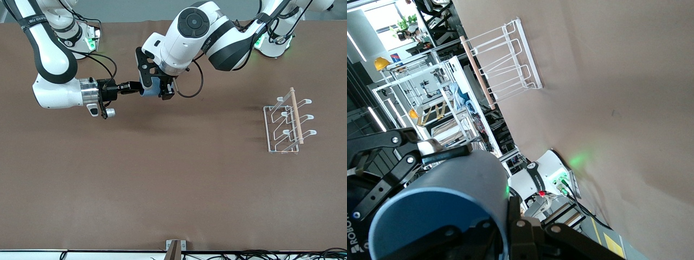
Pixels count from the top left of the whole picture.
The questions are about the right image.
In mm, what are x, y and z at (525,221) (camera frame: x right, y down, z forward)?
(2, 52, 119)

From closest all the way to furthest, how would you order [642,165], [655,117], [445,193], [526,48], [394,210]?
[394,210]
[445,193]
[655,117]
[642,165]
[526,48]

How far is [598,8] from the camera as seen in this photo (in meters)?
0.372

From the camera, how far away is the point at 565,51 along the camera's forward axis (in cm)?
51.6

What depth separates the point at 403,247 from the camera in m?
0.098

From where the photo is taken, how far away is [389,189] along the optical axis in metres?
0.211

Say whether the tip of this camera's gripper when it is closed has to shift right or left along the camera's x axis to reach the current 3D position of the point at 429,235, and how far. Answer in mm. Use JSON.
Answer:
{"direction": "left", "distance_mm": 37}

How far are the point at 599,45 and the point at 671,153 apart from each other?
0.243 metres

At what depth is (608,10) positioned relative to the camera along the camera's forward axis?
0.356 metres

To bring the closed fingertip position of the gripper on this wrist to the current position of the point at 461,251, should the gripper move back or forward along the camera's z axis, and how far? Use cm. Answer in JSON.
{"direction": "back", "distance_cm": 7.5}

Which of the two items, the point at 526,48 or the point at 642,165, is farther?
the point at 526,48

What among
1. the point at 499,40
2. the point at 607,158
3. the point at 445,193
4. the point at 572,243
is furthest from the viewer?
the point at 499,40

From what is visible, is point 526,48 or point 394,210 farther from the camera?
point 526,48

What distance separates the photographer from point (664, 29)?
293 mm

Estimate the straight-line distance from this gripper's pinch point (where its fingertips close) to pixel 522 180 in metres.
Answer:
0.760

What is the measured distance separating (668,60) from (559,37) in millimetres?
272

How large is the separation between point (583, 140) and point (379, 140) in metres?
0.550

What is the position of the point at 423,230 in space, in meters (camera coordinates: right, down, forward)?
(-0.076, 0.078, 0.162)

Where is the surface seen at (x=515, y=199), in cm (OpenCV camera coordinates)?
(-0.5, 5.0, 15.2)

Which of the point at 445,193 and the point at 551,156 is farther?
the point at 551,156

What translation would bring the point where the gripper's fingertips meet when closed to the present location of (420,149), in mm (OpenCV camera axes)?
(-91, -41, 46)

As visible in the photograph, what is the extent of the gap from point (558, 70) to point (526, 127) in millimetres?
574

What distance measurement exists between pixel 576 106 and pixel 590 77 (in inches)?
4.91

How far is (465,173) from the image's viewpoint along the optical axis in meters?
0.140

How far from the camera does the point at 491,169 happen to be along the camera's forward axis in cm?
16.4

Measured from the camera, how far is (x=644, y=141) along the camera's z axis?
42.6 centimetres

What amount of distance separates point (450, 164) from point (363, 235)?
148 mm
